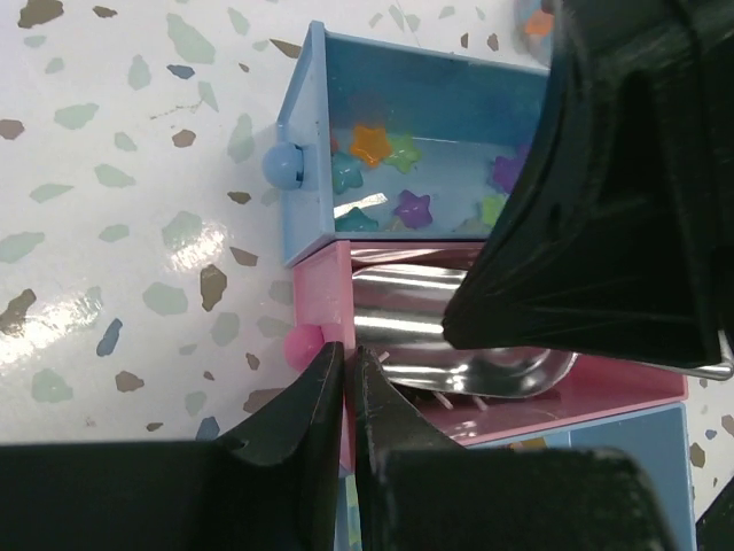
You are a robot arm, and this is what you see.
Q1. find the forward offset of the shiny metal scoop from the fingertips along the gripper's axis
[A] 1.8 in
[B] 8.1 in
[C] 3.8 in
[D] 0.8 in
A1. A

Q2. What is the remaining forward travel for the fingers to reach the blue box at (x=401, y=134)?
[A] 2.8 in
[B] 5.3 in
A2. B

Q3. hand lined up w/ the shiny metal scoop to within 2 in?
[A] Yes
[B] No
A3. A

Q4. Left or right: which way must the jaws travel to line up with the blue box at (x=401, y=134)?
[A] left
[B] right
A4. B

